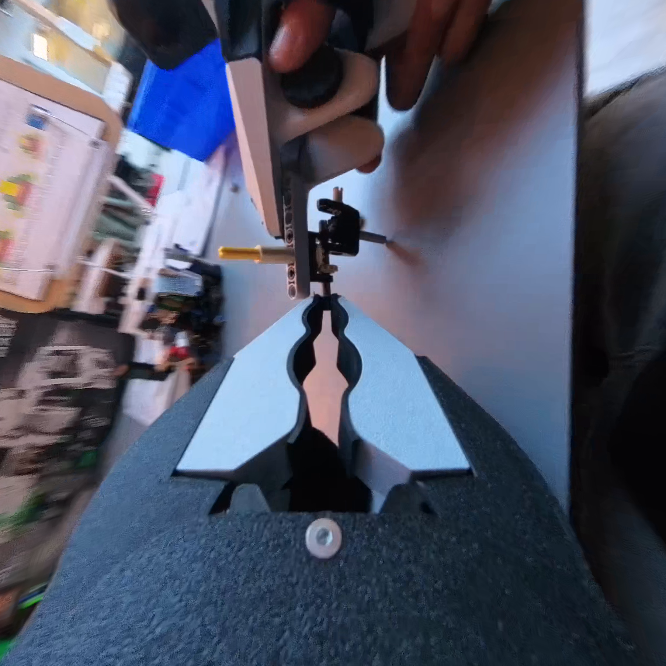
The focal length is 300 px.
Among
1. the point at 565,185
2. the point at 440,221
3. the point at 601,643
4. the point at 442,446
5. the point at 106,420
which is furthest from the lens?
the point at 106,420

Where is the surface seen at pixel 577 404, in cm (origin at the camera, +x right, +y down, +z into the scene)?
(16.6, 4.9, 20.4)

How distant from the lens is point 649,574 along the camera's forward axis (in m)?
0.086

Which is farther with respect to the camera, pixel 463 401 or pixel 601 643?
pixel 463 401

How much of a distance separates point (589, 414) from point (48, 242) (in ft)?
2.030

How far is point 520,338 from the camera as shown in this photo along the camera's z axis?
0.114 metres

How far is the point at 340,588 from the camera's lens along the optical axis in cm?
4.4

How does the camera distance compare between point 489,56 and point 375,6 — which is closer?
point 375,6

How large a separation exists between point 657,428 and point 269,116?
169 mm

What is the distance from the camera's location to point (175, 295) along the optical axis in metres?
0.280

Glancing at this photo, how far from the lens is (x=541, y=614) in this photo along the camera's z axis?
4.2 centimetres

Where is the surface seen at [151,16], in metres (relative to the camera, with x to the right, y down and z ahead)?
(-0.100, -0.175, 0.162)

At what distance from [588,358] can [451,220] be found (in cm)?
8.2

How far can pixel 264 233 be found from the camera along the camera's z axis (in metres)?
0.277

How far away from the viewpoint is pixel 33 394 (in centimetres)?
41.8

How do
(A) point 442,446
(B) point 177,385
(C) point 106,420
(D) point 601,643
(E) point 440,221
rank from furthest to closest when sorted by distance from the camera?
(C) point 106,420
(B) point 177,385
(E) point 440,221
(A) point 442,446
(D) point 601,643

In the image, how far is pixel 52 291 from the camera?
0.434 metres

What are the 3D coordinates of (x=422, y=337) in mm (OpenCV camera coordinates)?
(42, 2, 142)

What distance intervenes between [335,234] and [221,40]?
8.3 cm

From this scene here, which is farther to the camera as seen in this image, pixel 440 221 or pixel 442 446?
pixel 440 221

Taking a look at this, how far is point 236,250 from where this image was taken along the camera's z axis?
12.4 centimetres

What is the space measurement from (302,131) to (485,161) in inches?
3.37
